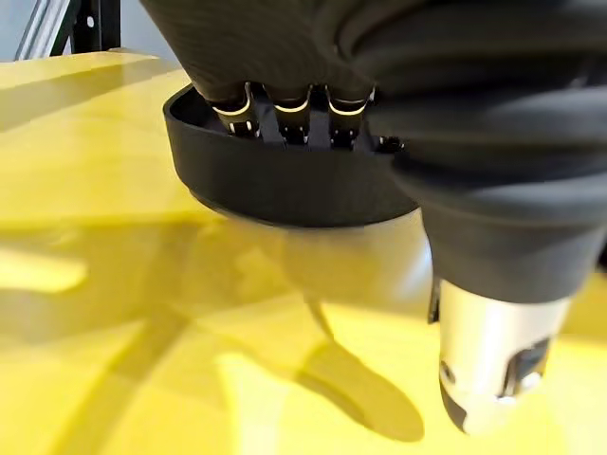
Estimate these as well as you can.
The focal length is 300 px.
I want to know how far the spot at (215, 367) is from the camera. Give it in meters. A rough figure will do.
Answer: 0.09 meters.
The spot at (164, 424): less than 0.06 meters from camera?
Answer: No.
In this photo, does the spot at (429, 440) lie less than 0.04 meters from the point the shot was taken from?
Answer: No.
Let me check the distance from the spot at (215, 367) to the spot at (164, 424). Give it in meters. A rough figure will do.
Answer: 0.02 meters.
which one is more distant the spot at (566, 397) or the spot at (215, 382)
Answer: The spot at (566, 397).
For this image, determine the depth of the spot at (68, 320). Give it in meters. A rough figure will do.
Answer: 0.10 meters.
The spot at (35, 366): more than 0.058 meters from the lens or not?
Answer: Yes.
What's the length of the vector from the spot at (215, 382) to the spot at (566, 397)? Give it in meters. A rough figure will do.
Answer: 0.13 meters.
